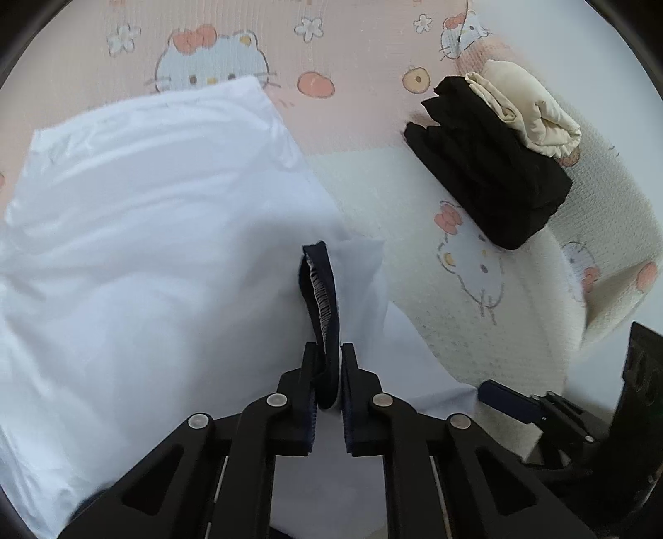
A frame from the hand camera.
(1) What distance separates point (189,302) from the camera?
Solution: 138 millimeters
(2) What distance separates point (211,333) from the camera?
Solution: 133 millimeters
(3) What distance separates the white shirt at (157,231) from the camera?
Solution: 156 millimeters
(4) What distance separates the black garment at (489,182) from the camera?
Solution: 238 millimeters
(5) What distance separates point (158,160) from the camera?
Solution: 190 millimeters
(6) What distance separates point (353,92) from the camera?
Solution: 366 millimeters
